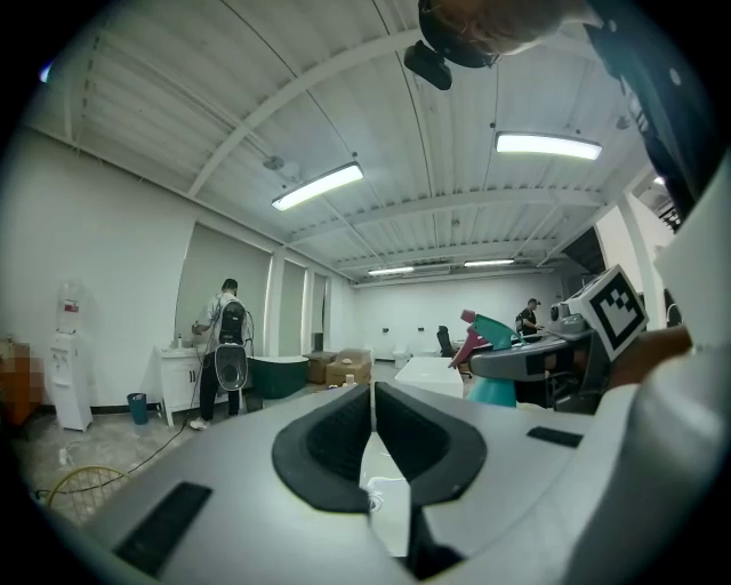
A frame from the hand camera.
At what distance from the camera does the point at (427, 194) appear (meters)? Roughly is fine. 2.10
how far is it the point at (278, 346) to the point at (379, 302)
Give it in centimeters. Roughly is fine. 300
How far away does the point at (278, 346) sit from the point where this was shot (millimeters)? 2935
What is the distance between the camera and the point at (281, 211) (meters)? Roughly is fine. 2.47
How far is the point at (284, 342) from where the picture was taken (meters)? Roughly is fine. 3.20
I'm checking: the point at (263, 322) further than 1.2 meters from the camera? yes
